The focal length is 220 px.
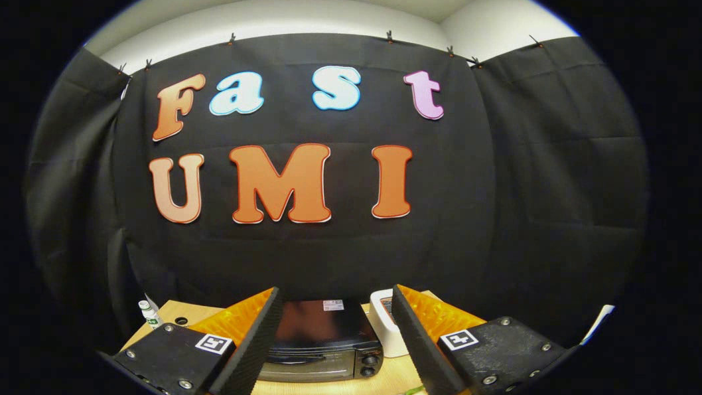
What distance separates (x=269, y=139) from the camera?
70.7 centimetres

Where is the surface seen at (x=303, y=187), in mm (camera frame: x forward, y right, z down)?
(731, -162, -40)

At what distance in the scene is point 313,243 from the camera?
2.459ft

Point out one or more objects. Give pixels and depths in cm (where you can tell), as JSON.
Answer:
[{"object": "small white bottle", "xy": [150, 315]}, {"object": "black toaster oven", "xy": [320, 339], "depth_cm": 31.7}]

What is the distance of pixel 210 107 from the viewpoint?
0.659m

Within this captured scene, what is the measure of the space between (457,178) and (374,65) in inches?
25.70

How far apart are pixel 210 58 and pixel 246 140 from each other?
0.571 meters

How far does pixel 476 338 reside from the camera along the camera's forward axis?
59 mm

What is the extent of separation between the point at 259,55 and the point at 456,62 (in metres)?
0.966

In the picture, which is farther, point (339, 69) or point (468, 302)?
point (468, 302)

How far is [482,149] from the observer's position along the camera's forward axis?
0.843 m

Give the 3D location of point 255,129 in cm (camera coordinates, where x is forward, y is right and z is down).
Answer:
(69.7, -33.9, -28.7)

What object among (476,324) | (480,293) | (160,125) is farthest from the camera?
(480,293)

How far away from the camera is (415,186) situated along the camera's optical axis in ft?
2.662

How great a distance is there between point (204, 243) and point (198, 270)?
0.156 meters

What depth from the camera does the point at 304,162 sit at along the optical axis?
72.9cm

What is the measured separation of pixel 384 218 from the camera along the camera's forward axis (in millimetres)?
796
